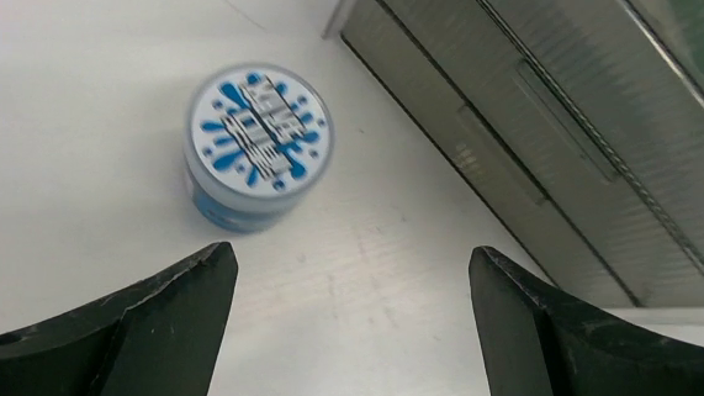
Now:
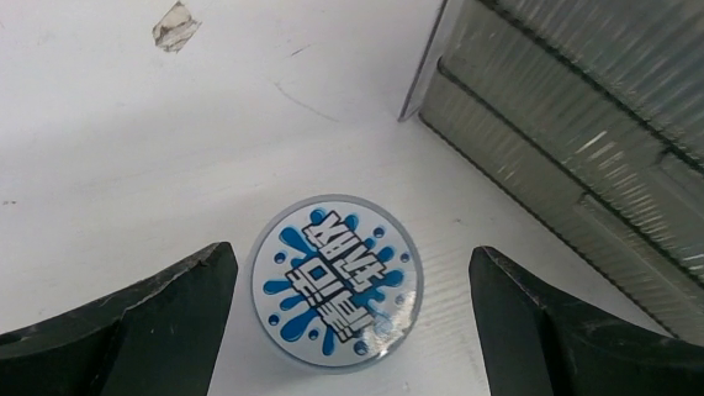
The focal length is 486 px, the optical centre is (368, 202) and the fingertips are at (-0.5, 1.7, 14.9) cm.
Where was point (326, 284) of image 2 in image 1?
[255, 132]
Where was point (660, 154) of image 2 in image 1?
[519, 62]
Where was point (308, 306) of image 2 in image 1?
[238, 147]
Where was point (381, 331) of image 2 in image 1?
[296, 175]
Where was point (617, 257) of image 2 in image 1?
[479, 163]
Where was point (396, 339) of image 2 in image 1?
[308, 183]
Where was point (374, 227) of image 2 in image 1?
[299, 95]
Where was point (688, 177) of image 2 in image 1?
[537, 82]
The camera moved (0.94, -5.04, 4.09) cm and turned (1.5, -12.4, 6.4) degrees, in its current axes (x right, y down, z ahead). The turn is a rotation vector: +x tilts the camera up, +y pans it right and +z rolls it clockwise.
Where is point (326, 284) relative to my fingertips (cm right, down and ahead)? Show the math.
In image 1: (255, 132)
Lens distortion: small
Without the rotation = (255, 132) rotated by (-1.5, 12.4, -6.4) degrees = (356, 154)
Parallax in y = 154 - 284 = -130 px
Pixels from centre = 154 - 202 = -48 px
Depth = (focal length * move down - pixels from centre * move ahead) / parallax = (486 * (-5.04) - (-48) * 4.09) / (-130) = (-2449.44 - (-196.32)) / (-130) = -2253.12 / (-130) = 17.3 cm
Right of the camera = (x - centre x) * depth / focal length = (326 - 368) * 17.3 / 486 = -1.5 cm
Down from the camera = (y - centre y) * depth / focal length = (284 - 202) * 17.3 / 486 = 2.9 cm
From the fingertips = (right, down, depth) - fingertips = (-1.5, 2.9, 17.3) - (-0.5, 1.7, 14.9) = (-1.0, 1.2, 2.4) cm
Between the fingers? no
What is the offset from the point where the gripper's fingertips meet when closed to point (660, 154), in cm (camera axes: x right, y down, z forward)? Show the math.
In image 1: (519, 62)
Lens distortion: small
Without the rotation = (519, 62) rotated by (-1.5, 12.4, -6.4) degrees = (625, 40)
Parallax in y = 40 - 154 = -114 px
Pixels from centre = 40 - 202 = -162 px
Depth = (focal length * move down - pixels from centre * move ahead) / parallax = (486 * (-5.04) - (-162) * 4.09) / (-114) = (-2449.44 - (-662.58)) / (-114) = -1786.86 / (-114) = 15.7 cm
Right of the camera ~ 9.6 cm
Down from the camera ~ -1.6 cm
From the fingertips = (right, down, depth) - fingertips = (9.6, -1.6, 15.7) - (-0.5, 1.7, 14.9) = (10.1, -3.3, 0.8) cm
Between the fingers? no
